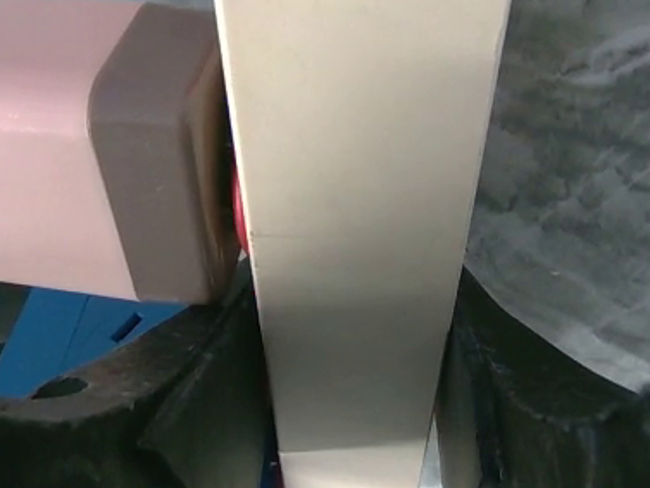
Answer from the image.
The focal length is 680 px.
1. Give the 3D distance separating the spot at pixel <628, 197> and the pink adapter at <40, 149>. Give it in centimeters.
The distance is about 9.0 cm.
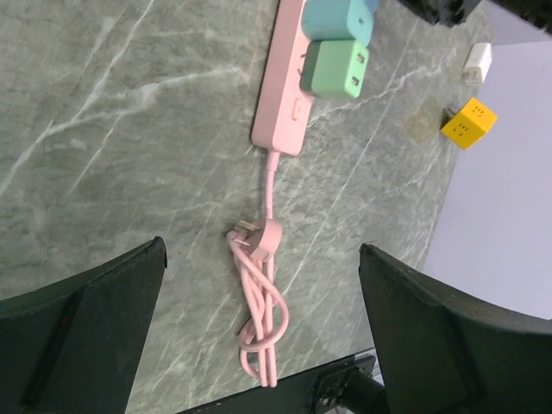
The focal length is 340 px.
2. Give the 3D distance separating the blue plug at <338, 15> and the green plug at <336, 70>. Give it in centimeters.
The distance is about 3.7 cm.
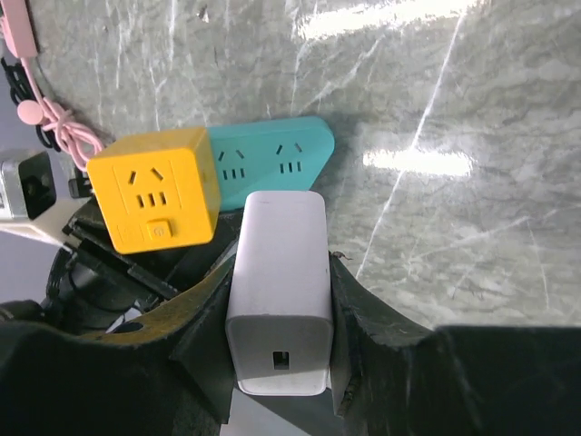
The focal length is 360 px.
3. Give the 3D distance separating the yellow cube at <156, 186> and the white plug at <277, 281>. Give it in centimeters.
The distance is about 12.1 cm.
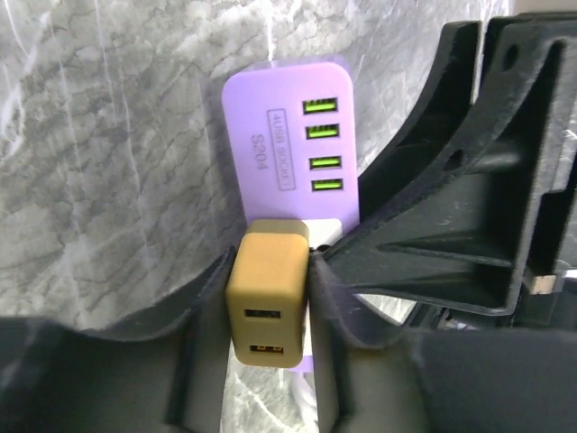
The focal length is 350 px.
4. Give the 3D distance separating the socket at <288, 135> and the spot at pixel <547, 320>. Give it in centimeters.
The distance is about 35.6 cm.
